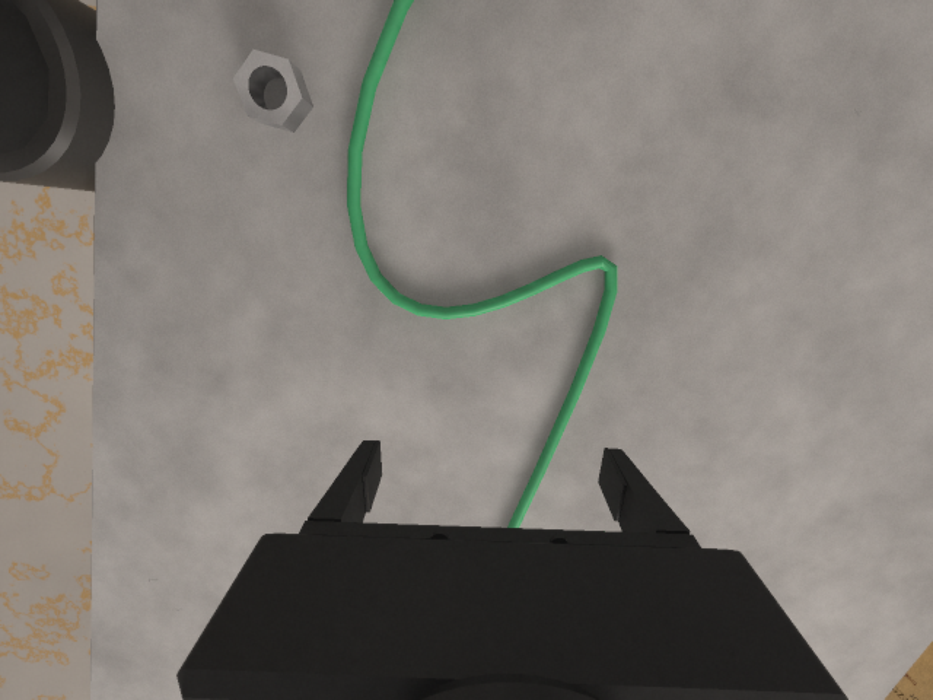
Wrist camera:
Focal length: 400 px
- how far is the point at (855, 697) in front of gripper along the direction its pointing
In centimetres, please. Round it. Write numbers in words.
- five centimetres
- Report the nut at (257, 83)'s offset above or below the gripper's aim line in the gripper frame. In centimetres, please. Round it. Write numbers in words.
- up: fifteen centimetres
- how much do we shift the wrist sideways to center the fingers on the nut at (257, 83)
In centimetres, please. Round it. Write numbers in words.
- left: ten centimetres
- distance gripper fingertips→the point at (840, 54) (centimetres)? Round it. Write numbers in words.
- twenty-four centimetres
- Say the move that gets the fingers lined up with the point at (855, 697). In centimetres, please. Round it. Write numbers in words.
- right: twenty-eight centimetres and down: twenty-five centimetres
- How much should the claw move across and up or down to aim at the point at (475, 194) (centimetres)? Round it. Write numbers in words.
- left: one centimetre and up: ten centimetres
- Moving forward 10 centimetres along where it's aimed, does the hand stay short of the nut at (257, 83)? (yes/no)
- no
